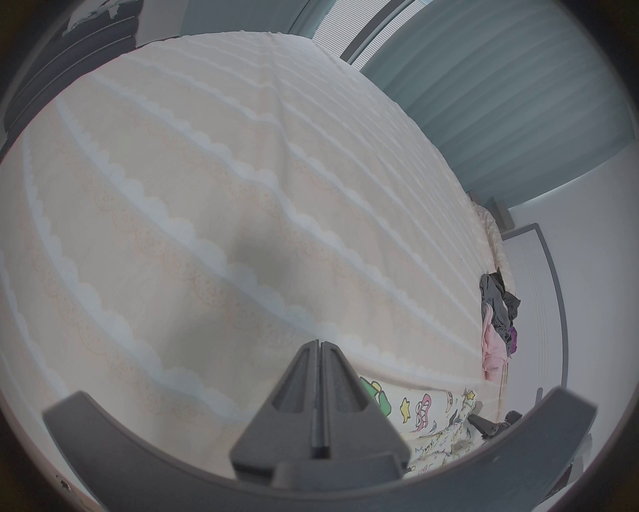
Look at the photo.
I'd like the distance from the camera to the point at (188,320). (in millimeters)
Looks like 91 millimeters.
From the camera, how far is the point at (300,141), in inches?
7.6 inches from the camera.
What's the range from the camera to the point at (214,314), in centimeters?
Its depth is about 10.0 centimeters.
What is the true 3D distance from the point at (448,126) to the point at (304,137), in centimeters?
136.7 centimeters
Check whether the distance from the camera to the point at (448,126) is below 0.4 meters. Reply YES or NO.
NO
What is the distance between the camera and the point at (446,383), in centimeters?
Its depth is about 21.6 centimeters.
